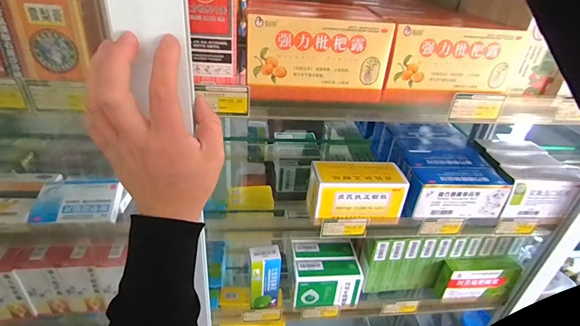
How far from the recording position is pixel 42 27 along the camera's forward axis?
333 mm

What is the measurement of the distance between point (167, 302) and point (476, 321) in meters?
0.829

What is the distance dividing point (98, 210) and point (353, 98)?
0.373 metres

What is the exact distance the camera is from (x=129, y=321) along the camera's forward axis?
0.980 ft

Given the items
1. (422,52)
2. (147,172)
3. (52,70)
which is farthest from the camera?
(422,52)

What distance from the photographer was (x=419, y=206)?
52.3 cm

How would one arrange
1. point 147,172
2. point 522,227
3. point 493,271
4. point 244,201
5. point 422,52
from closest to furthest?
1. point 147,172
2. point 422,52
3. point 522,227
4. point 493,271
5. point 244,201

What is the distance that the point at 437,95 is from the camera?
41.9cm

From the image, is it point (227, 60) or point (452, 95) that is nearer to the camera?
point (227, 60)

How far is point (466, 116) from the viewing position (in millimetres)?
439

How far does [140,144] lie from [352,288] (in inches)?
18.50

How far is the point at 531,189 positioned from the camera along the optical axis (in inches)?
20.91

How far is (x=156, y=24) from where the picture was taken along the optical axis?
26.0 cm

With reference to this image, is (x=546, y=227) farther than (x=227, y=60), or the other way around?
(x=546, y=227)

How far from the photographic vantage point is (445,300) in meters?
0.661

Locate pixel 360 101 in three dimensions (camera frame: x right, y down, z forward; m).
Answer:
(0.086, -0.075, 0.416)

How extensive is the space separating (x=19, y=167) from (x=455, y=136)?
2.874 ft

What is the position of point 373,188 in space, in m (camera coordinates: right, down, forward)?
(0.121, 0.037, 0.496)

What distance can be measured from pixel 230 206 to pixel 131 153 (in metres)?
0.782

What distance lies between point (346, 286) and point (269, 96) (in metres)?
0.380

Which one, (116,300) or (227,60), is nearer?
(116,300)

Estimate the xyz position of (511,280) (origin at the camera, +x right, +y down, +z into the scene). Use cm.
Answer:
(42.5, 22.6, 65.5)

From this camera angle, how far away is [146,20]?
0.258 m
